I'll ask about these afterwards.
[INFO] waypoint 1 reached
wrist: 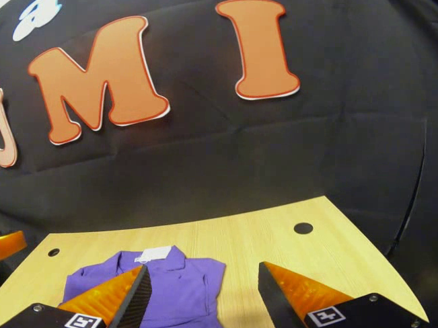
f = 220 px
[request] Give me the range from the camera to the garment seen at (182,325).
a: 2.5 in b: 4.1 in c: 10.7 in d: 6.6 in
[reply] c: 10.7 in
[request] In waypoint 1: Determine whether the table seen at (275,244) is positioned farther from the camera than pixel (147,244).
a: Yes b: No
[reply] b: No
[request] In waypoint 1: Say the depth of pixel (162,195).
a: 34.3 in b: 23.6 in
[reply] b: 23.6 in
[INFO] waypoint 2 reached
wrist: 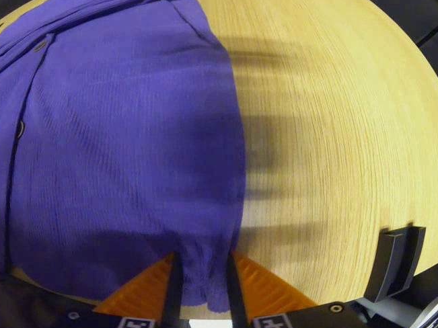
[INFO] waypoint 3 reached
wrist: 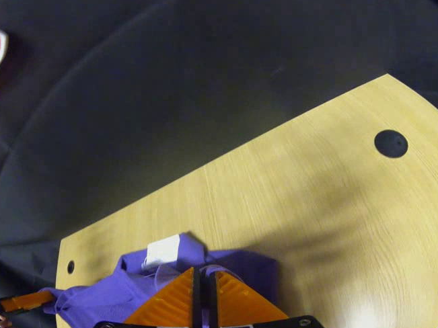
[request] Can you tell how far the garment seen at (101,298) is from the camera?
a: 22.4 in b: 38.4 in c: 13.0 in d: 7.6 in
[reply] d: 7.6 in
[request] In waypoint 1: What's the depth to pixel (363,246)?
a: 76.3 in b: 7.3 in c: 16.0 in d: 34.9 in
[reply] c: 16.0 in
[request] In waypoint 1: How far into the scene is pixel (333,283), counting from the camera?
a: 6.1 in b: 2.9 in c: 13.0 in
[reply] c: 13.0 in
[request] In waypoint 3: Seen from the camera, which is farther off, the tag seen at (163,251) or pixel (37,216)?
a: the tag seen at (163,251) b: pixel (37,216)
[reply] b: pixel (37,216)
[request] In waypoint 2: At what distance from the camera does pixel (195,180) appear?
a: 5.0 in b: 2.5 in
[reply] a: 5.0 in
